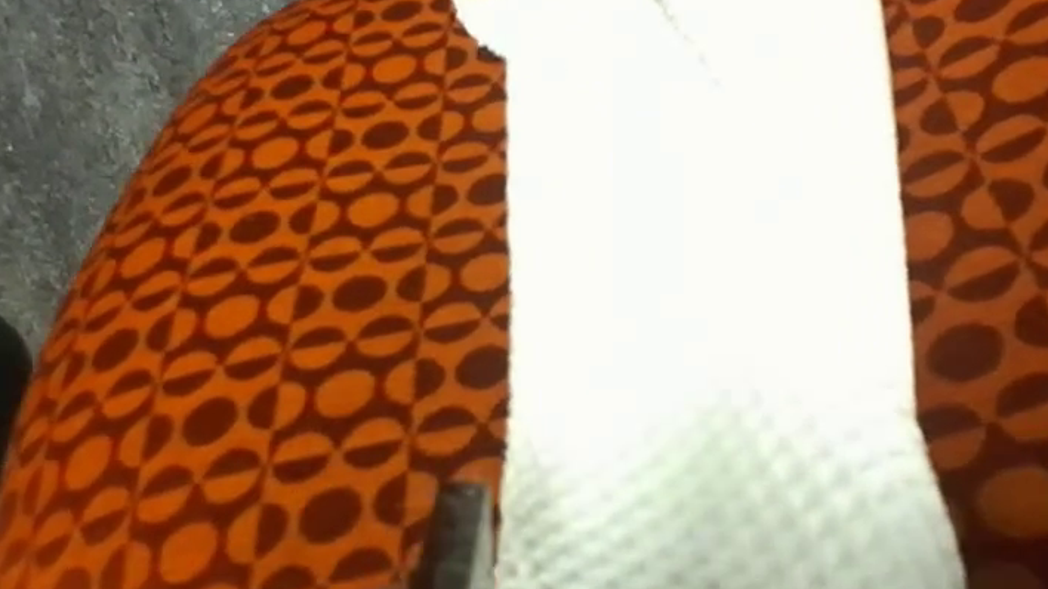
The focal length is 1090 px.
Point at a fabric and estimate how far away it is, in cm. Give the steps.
Position in the image: (714, 287)
Endpoints: (511, 314), (908, 291)
Span in the image = sqrt((908 - 511)^2 + (314 - 291)^2) = 398 px
True span: about 7.3 cm
Distance = focal length * true span / span in the image = 1090 * 7.3 / 398 = 20.0 cm
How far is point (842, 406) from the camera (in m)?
0.18
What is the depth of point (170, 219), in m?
0.29
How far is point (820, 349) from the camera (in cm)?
18.6
